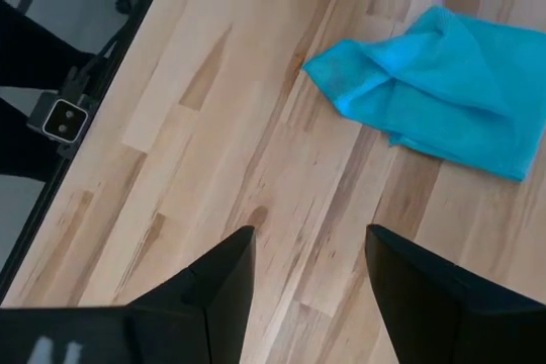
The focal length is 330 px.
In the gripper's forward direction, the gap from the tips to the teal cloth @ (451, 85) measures 23 centimeters.
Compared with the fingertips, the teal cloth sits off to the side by 15 centimeters to the right.
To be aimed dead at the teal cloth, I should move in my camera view up.
